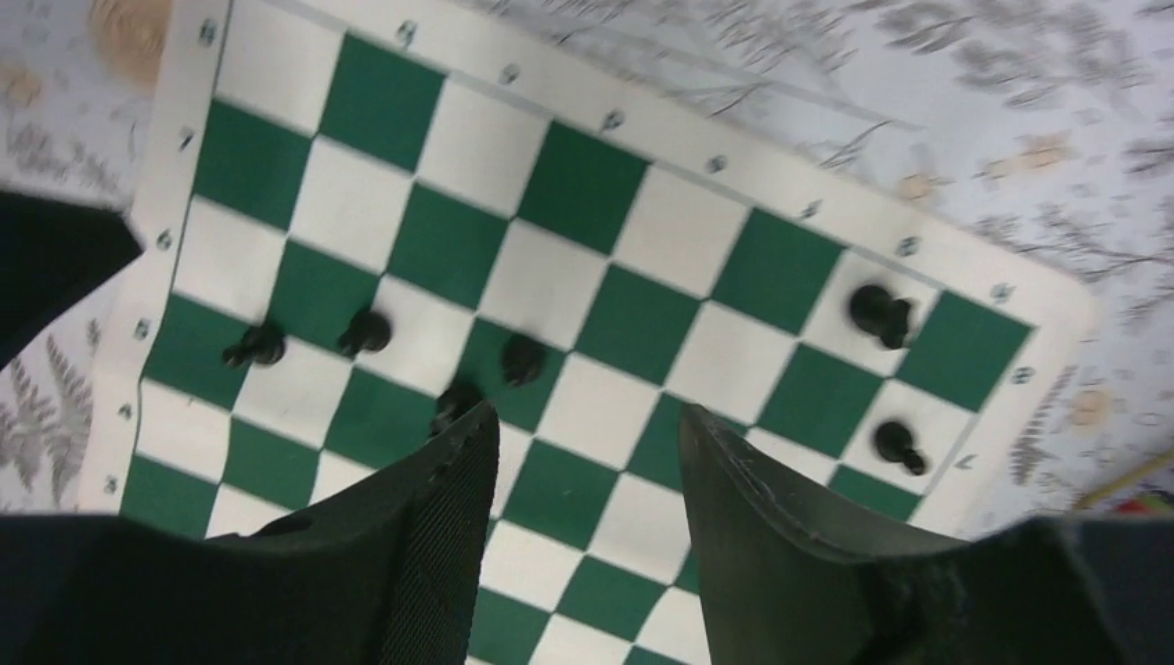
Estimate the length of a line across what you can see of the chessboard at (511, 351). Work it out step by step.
Real size ≈ 33.3 cm
Edge pixels: (134, 203), (955, 526)
Apparent size = √((955 - 134)² + (526 - 203)²) = 882 px
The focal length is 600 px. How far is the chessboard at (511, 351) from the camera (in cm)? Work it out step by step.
Distance from the camera = focal length × real size / apparent size = 600 × 33.3 / 882 = 22.7 cm
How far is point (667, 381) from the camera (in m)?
0.223
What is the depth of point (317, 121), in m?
0.204
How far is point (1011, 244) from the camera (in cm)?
20.6
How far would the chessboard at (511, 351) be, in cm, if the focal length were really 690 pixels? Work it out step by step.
Distance from the camera = focal length × real size / apparent size = 690 × 33.3 / 882 = 26.1 cm
